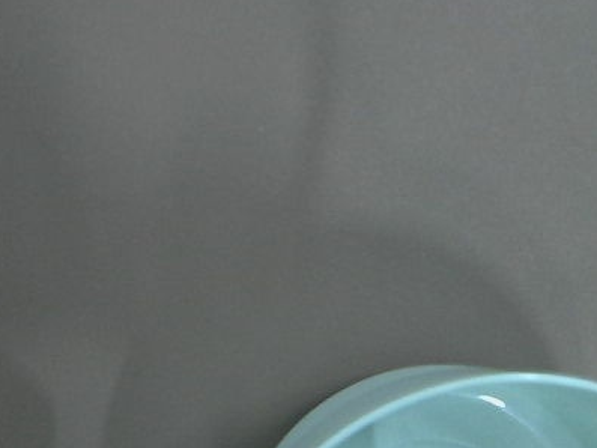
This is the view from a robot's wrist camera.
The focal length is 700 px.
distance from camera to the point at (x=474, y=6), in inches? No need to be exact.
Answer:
Roughly 7in
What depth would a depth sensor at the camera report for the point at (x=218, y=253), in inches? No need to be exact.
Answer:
Roughly 7in
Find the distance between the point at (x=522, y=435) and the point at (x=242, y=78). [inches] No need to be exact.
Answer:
Roughly 5in
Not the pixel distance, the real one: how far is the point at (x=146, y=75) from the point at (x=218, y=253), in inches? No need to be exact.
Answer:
Roughly 2in
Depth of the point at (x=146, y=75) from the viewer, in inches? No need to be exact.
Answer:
Roughly 7in
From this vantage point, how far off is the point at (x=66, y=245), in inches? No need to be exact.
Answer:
Roughly 7in
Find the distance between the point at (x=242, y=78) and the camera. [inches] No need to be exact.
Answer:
Roughly 7in
